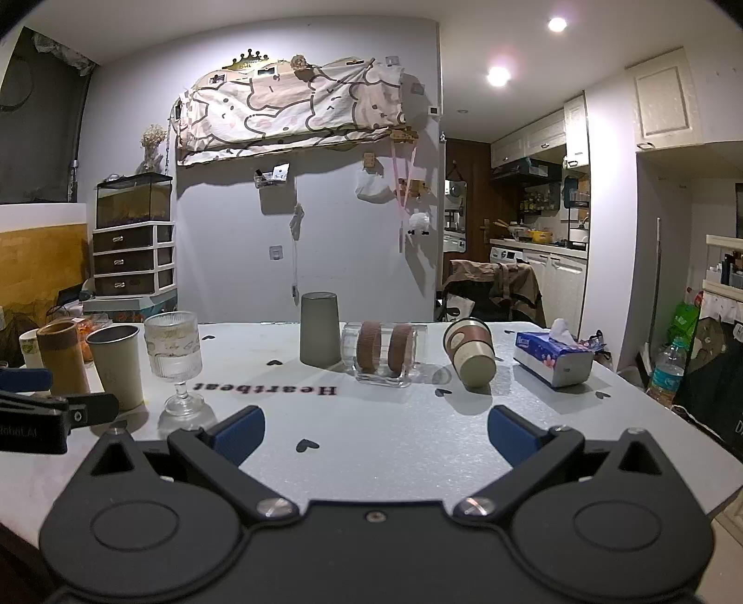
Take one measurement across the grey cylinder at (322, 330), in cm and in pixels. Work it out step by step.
True size ≈ 6.7 cm
Opposite edges: (300, 330), (339, 330)
Size in the image = 339 − 300 = 39 px
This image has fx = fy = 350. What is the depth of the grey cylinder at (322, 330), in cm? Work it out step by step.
Distance = focal length × true size ÷ size in the image = 350 × 6.7 ÷ 39 = 60.1 cm
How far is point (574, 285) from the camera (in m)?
1.959
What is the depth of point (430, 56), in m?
1.154
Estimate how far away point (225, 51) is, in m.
1.065
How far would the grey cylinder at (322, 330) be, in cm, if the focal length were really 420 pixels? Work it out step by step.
Distance = focal length × true size ÷ size in the image = 420 × 6.7 ÷ 39 = 72.2 cm
